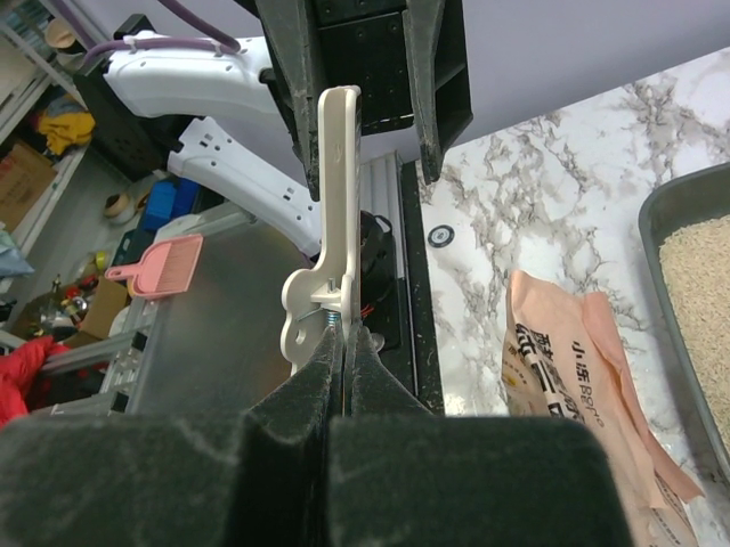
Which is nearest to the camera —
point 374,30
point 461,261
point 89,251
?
point 374,30

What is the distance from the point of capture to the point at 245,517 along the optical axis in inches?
1.51

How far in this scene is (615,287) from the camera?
1.657 feet

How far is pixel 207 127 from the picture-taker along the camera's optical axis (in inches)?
19.22

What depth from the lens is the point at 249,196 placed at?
50.4 centimetres

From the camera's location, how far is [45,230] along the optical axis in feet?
7.503

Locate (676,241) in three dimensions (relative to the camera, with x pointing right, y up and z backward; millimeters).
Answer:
(348, 39, -499)

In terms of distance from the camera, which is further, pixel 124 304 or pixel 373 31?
pixel 124 304

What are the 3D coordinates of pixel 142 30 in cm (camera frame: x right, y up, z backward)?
(-21.0, 22.9, -41.2)

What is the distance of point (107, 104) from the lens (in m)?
0.414

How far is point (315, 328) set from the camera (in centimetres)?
14.6

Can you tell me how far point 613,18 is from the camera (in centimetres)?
62.7

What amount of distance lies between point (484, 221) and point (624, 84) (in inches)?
12.22

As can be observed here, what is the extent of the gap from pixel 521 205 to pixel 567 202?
0.059 metres

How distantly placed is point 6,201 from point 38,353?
58.15 inches

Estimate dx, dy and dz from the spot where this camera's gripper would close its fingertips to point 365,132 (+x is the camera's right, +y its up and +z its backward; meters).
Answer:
(0.005, 0.090, -0.072)

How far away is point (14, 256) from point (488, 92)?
6.375ft

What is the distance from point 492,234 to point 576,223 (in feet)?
0.354

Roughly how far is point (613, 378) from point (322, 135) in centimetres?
31.8

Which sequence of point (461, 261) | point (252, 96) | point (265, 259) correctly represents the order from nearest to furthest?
1. point (252, 96)
2. point (461, 261)
3. point (265, 259)

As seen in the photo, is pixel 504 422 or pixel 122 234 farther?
pixel 122 234

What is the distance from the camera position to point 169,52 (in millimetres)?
384

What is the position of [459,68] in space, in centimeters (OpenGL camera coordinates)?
(4.0, 9.0, -19.3)

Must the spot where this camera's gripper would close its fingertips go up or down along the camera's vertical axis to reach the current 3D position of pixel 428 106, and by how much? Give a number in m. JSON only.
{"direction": "up", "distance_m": 0.077}

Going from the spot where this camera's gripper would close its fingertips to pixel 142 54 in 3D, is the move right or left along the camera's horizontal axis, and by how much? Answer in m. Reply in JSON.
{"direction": "left", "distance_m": 0.194}

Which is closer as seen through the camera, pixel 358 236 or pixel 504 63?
pixel 358 236

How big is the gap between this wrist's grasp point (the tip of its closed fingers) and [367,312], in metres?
0.479
